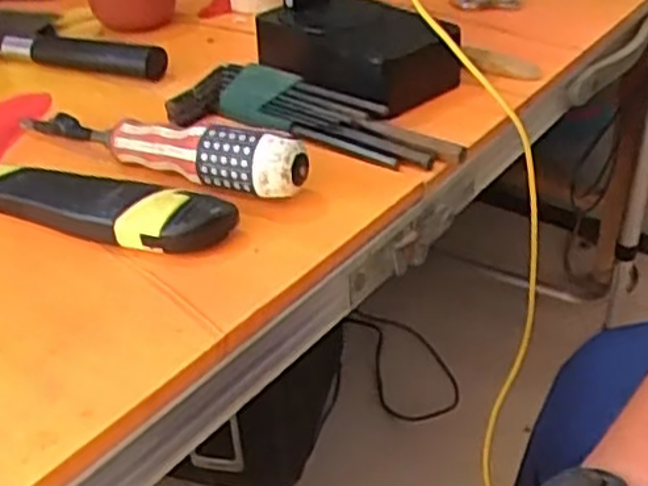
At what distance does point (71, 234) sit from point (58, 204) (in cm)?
1.5

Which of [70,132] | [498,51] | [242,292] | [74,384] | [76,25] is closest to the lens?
[74,384]

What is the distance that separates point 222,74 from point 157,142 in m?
0.093

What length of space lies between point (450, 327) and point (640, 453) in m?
0.818

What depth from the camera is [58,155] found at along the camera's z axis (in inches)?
18.42

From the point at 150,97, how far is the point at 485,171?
8.18 inches

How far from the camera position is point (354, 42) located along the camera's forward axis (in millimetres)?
489

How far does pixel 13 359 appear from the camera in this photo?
12.74 inches

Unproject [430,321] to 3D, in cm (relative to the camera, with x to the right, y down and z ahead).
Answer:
(13.5, 9.9, 105.6)

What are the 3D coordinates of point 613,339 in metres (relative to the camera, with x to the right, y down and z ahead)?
(0.139, 0.046, 0.396)

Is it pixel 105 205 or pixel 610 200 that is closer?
pixel 105 205

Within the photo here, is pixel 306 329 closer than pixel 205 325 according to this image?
No

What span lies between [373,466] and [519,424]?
18.1 cm

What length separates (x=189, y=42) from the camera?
0.594 meters

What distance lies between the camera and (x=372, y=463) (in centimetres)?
99.2

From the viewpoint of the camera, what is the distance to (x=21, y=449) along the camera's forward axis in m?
0.284

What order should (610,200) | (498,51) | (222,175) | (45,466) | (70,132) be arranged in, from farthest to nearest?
(610,200), (498,51), (70,132), (222,175), (45,466)

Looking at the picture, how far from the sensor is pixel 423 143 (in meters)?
0.445

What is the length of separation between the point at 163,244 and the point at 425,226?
142 millimetres

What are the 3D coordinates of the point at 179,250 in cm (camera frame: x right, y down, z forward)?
(-6.4, 0.3, 37.5)

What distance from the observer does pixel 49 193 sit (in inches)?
15.58

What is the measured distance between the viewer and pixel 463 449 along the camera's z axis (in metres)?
1.003

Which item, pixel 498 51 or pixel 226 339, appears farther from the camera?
pixel 498 51
